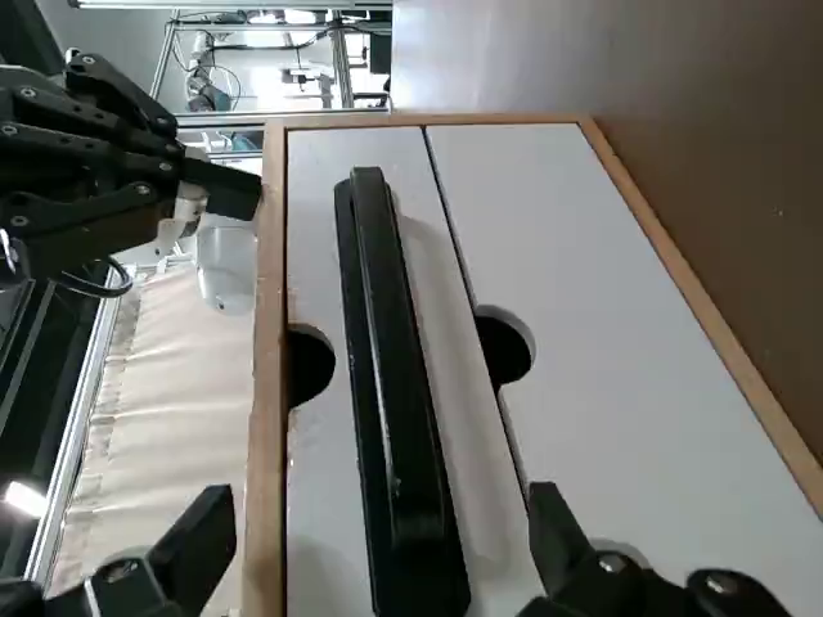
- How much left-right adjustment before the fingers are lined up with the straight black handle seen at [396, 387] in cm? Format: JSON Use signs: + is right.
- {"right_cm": 0.3}
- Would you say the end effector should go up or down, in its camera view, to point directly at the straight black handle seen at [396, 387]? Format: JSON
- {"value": "up"}
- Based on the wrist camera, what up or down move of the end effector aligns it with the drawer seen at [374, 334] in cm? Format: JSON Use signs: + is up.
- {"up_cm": 4.5}
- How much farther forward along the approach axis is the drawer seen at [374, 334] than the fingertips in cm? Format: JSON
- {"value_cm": 1.7}
